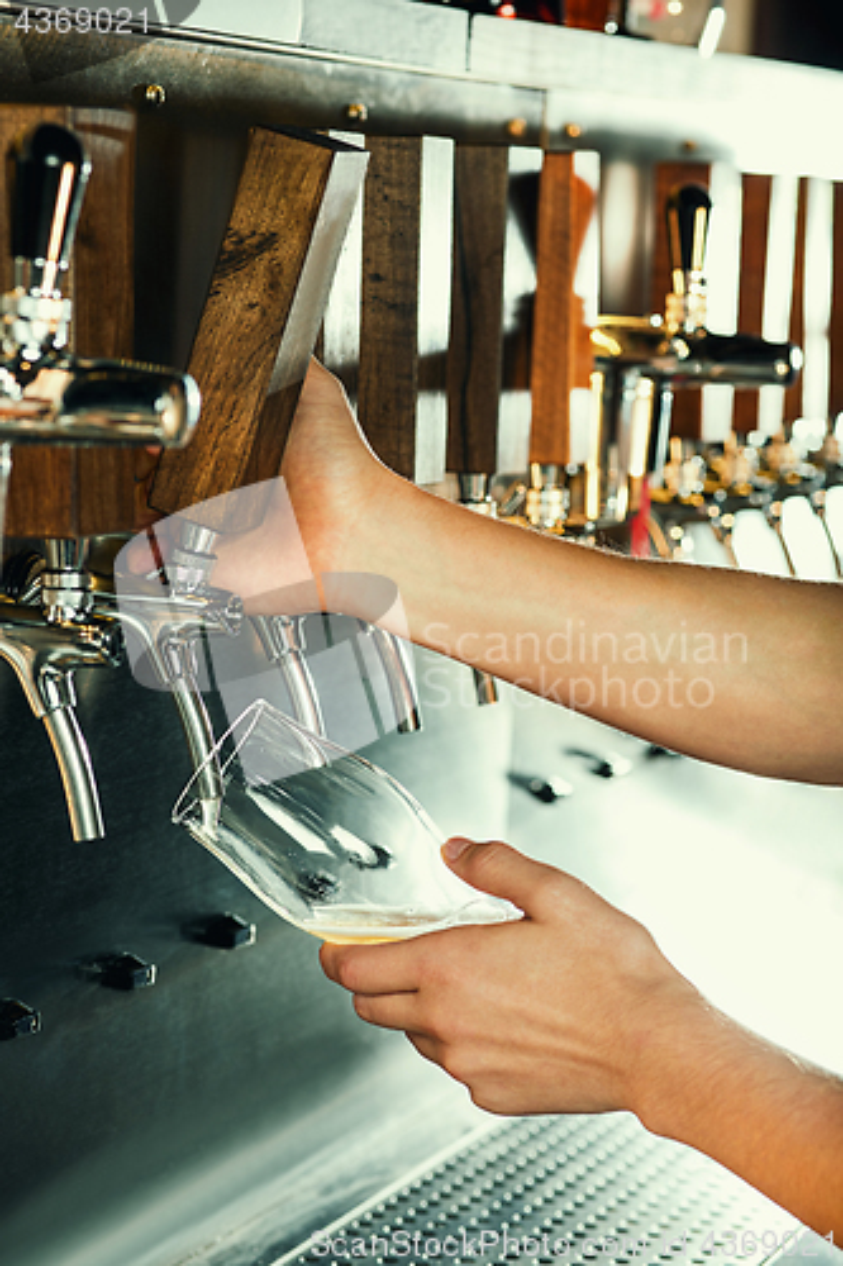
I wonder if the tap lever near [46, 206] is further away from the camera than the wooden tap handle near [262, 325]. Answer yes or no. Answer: No
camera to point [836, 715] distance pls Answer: Measured from the camera, point [836, 715] is 121.4 cm away.
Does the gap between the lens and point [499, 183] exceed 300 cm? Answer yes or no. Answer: No
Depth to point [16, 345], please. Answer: From the lens, point [16, 345] is about 79.8 cm away.
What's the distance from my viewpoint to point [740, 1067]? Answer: The distance between the camera and point [740, 1067] comes out to 91.7 cm.
